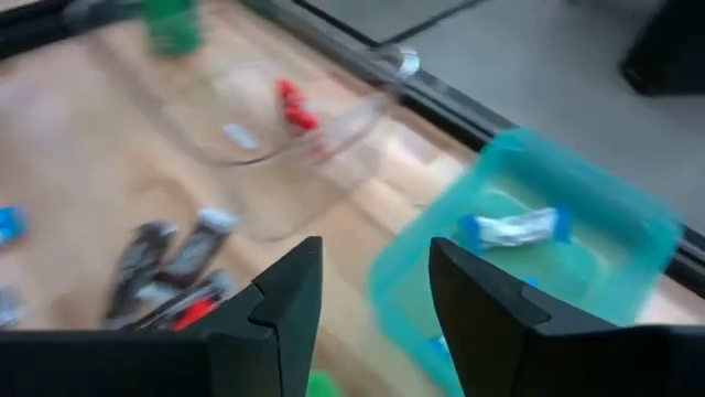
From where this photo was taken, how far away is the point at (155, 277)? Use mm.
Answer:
Approximately 259 mm
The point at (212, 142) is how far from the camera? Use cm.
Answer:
Approximately 35.2 cm
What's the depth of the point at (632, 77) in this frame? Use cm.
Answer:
Approximately 180.3 cm
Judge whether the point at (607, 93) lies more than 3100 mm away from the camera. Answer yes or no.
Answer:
No
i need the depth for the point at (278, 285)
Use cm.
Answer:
Approximately 7.4 cm
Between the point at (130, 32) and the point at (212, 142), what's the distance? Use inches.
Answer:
Approximately 10.0 in
